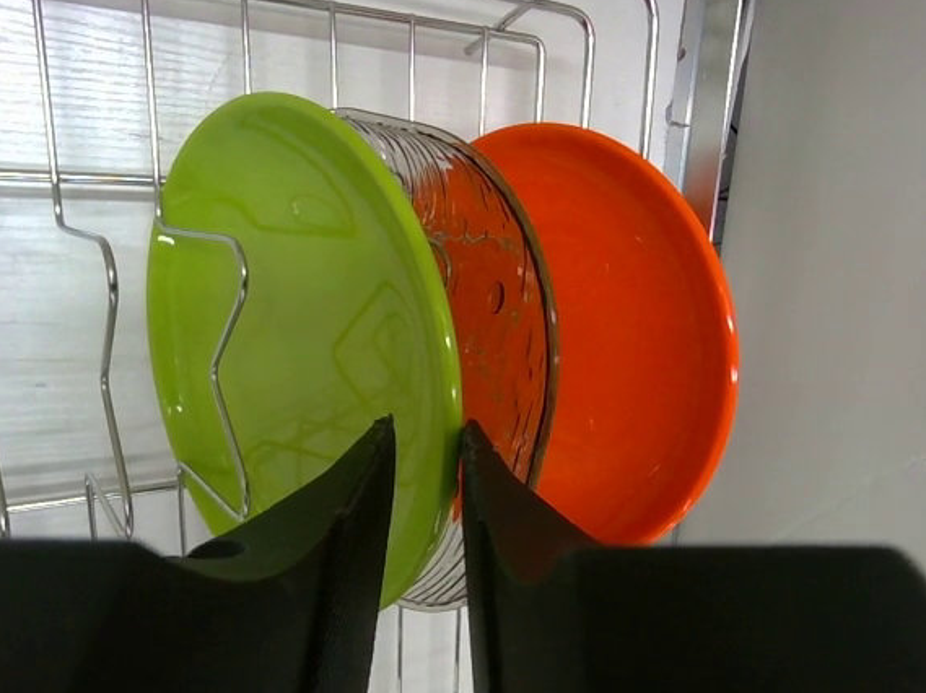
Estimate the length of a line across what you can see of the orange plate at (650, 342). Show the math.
Physical span: about 12.3 cm
Edge pixels: (585, 131), (660, 533)
Apparent span = sqrt((660 - 585)^2 + (533 - 131)^2) = 409 px
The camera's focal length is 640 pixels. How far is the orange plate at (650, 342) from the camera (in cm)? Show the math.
Depth = focal length * physical span / apparent span = 640 * 12.3 / 409 = 19.2 cm
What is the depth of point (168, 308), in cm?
22.0
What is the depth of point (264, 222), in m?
0.18
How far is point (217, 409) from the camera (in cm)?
21.0
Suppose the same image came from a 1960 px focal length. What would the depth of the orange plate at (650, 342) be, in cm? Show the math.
Depth = focal length * physical span / apparent span = 1960 * 12.3 / 409 = 58.9 cm
